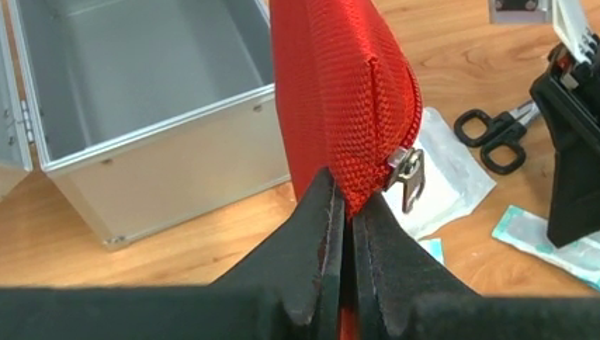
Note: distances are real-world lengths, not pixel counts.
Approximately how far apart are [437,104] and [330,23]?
0.385m

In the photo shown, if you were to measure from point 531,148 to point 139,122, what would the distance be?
0.316m

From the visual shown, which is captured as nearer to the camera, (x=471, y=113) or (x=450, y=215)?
(x=450, y=215)

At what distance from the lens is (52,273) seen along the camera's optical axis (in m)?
0.448

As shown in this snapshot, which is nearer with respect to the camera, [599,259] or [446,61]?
[599,259]

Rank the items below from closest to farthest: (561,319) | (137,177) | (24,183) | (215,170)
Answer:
1. (561,319)
2. (137,177)
3. (215,170)
4. (24,183)

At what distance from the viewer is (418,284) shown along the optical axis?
0.083 m

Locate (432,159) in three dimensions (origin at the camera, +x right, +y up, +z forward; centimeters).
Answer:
(10.2, 0.8, 46.2)

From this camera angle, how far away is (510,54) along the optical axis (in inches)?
20.48

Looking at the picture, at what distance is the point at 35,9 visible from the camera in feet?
1.582

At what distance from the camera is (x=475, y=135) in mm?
480

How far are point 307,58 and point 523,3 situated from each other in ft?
0.841

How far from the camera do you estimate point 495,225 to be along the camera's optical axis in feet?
1.446

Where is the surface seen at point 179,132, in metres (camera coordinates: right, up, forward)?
(-0.070, 0.023, 0.365)

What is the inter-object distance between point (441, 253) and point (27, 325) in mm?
413

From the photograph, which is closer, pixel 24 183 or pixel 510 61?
pixel 24 183

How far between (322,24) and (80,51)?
0.460 metres

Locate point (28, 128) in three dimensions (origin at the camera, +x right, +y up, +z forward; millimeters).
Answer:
(-156, 25, 362)

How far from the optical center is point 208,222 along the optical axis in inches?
18.04

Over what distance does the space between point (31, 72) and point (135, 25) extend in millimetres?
178

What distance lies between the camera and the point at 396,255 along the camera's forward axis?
0.095m

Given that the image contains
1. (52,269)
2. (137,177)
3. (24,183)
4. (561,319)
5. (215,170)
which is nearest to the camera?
(561,319)

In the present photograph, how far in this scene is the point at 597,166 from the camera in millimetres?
351
